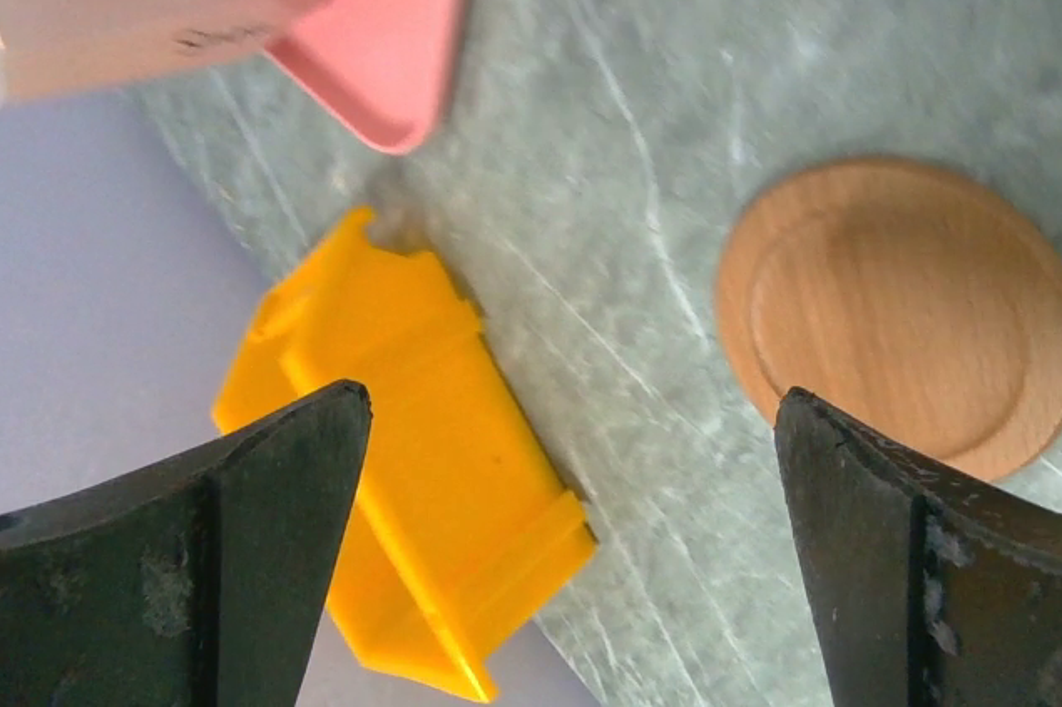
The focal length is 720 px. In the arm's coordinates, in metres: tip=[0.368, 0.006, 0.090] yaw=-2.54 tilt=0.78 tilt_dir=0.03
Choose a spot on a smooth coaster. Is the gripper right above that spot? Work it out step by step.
Smooth coaster: at (902, 315)
Spot straight below the gripper: (740, 282)
Error right in the image ~ 0.043 m
Error up in the image ~ 0.004 m
Image right, in the arm's axes = (cos(yaw), sin(yaw)) = (cos(-2.54), sin(-2.54)) = (-0.824, -0.566)
Image up, in the arm's axes = (-sin(yaw), cos(yaw)) = (0.566, -0.824)
Move = error right * image right + error up * image up = 0.043 * (-0.824, -0.566) + 0.004 * (0.566, -0.824) = (-0.033, -0.028) m
Goal = tip + move = (0.368, 0.006) + (-0.033, -0.028) = (0.335, -0.022) m
Length of the move = sqrt((-0.033)**2 + (-0.028)**2) = 0.043 m
Lined up (within 0.02 m)? 0.043 >= 0.02, so no
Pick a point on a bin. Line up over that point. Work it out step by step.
Bin: at (410, 475)
Spot straight below the gripper: (740, 282)
Error right in the image ~ -0.095 m
Error up in the image ~ -0.089 m
Image right, in the arm's axes = (cos(yaw), sin(yaw)) = (cos(-2.54), sin(-2.54)) = (-0.824, -0.566)
Image up, in the arm's axes = (-sin(yaw), cos(yaw)) = (0.566, -0.824)
Move = error right * image right + error up * image up = -0.095 * (-0.824, -0.566) + (-0.089) * (0.566, -0.824) = (0.028, 0.127) m
Goal = tip + move = (0.368, 0.006) + (0.028, 0.127) = (0.396, 0.133) m
Length of the move = sqrt(0.028**2 + 0.127**2) = 0.130 m
Lined up already (within 0.02 m)? 0.130 >= 0.02, so no
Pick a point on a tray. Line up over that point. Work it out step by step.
Tray: at (393, 40)
Spot straight below the gripper: (740, 282)
Error right in the image ~ -0.149 m
Error up in the image ~ 0.049 m
Image right, in the arm's axes = (cos(yaw), sin(yaw)) = (cos(-2.54), sin(-2.54)) = (-0.824, -0.566)
Image up, in the arm's axes = (-sin(yaw), cos(yaw)) = (0.566, -0.824)
Move = error right * image right + error up * image up = -0.149 * (-0.824, -0.566) + 0.049 * (0.566, -0.824) = (0.151, 0.044) m
Goal = tip + move = (0.368, 0.006) + (0.151, 0.044) = (0.519, 0.050) m
Length of the move = sqrt(0.151**2 + 0.044**2) = 0.157 m
Lined up already (within 0.02 m)? 0.157 >= 0.02, so no
